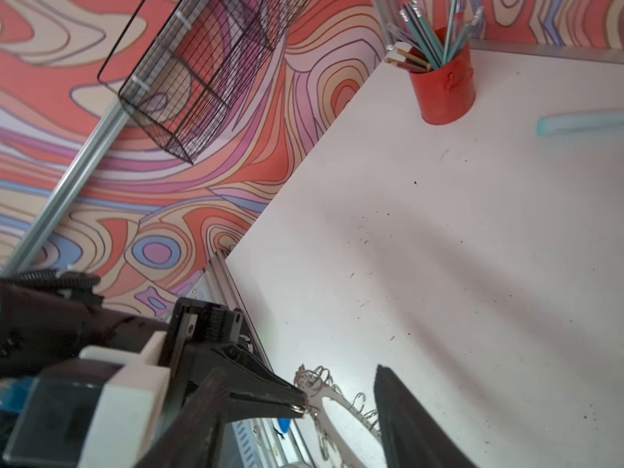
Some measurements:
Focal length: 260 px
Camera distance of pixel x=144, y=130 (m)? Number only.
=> 0.518
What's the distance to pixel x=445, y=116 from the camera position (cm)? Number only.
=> 49.2
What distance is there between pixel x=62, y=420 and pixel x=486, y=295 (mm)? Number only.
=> 436
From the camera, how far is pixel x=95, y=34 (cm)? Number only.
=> 41.2
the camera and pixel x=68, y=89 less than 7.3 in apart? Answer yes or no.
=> No
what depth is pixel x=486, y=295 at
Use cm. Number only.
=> 37.5
